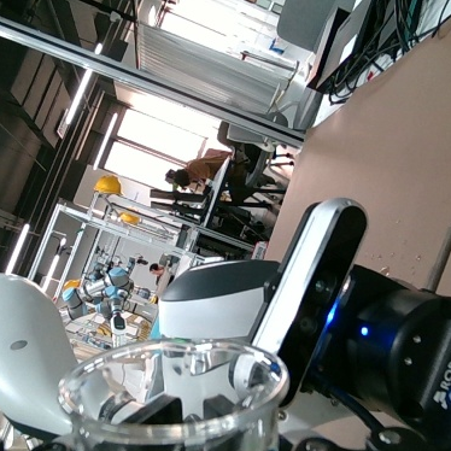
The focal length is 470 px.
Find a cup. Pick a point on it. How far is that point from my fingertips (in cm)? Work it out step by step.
Where the fingertips would meet: at (196, 403), depth ≈ 16.4 cm
Cup: at (185, 449), depth ≈ 10.1 cm
Forward = object depth − fingertip depth = 10.1 − 16.4 = -6.3 cm
Right of the fingertips ≈ 0.2 cm
Down from the fingertips ≈ -1.3 cm
Straight-line distance = √(forward² + right² + down²) = √((-6.3)² + 0.2² + (-1.3)²) = 6.4 cm
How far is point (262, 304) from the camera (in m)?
0.225
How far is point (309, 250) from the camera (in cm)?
19.2
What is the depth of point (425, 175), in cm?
63.5
